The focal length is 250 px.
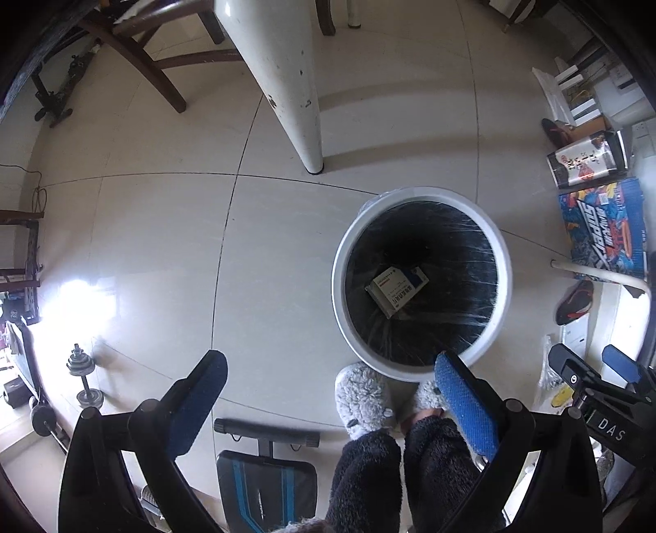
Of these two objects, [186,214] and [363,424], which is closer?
[363,424]

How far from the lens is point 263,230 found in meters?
0.556

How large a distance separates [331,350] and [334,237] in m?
0.261

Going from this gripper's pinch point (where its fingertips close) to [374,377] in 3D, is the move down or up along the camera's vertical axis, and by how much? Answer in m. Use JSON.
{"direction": "down", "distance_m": 0.184}

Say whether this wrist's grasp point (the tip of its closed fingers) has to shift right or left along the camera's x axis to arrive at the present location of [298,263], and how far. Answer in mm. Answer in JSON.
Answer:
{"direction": "left", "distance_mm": 68}

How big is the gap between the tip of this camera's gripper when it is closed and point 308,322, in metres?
0.444

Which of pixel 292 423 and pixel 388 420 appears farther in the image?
pixel 292 423

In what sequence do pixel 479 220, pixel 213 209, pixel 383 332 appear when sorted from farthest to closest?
pixel 213 209 > pixel 383 332 > pixel 479 220

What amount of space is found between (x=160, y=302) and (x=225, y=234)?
0.924 ft

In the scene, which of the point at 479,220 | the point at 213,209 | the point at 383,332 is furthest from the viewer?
the point at 213,209

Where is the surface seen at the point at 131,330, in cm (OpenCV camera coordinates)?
(-62.2, 16.4, 59.9)

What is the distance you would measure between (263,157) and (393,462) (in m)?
0.735

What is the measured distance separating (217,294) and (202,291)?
0.142 feet

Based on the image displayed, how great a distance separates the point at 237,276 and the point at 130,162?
56.8cm

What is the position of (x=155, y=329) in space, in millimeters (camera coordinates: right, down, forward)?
(-504, 149, 593)

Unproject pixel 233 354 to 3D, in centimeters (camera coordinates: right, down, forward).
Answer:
(-24.3, 19.3, 58.5)

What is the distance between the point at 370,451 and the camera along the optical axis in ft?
1.332

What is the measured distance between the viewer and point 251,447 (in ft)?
1.935

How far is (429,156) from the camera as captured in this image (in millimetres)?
523

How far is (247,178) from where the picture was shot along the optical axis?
0.548 metres

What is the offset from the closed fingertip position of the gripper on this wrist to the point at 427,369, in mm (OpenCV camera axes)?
(133, 88, 173)

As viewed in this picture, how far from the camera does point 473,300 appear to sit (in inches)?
13.56

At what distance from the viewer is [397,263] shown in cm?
47.9

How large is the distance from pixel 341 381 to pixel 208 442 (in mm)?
508

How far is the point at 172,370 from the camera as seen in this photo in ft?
1.970

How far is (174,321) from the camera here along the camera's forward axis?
1.926ft
